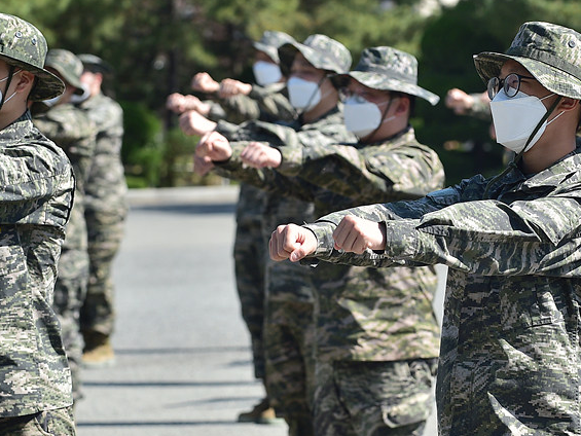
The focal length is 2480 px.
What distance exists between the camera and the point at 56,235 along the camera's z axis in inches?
372

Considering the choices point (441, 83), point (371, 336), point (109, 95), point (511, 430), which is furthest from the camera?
point (441, 83)

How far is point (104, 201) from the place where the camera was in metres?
20.9

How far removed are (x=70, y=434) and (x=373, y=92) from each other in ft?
9.70

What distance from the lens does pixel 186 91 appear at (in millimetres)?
72601

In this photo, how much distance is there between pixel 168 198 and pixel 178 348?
3876cm

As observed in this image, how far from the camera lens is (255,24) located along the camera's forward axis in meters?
66.1

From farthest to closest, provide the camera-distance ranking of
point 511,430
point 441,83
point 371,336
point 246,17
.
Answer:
1. point 246,17
2. point 441,83
3. point 371,336
4. point 511,430

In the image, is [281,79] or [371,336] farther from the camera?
[281,79]

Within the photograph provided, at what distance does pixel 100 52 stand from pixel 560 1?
18.3 metres

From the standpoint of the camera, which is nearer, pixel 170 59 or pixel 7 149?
pixel 7 149

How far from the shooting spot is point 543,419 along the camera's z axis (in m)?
7.63

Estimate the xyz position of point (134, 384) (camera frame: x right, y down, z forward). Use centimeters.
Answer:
(-124, 132, 1976)

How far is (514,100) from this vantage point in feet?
25.8

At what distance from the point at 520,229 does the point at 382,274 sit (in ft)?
14.7

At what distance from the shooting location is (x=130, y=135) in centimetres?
6457

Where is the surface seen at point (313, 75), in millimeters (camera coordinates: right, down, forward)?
(131, -826, 14345)

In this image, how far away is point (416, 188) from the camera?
1138cm

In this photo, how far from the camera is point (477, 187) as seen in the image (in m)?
8.18

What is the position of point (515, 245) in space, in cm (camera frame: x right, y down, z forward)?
(65, 8, 710)

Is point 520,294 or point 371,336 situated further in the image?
point 371,336

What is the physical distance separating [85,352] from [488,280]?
14.1m

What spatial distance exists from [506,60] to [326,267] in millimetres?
3813
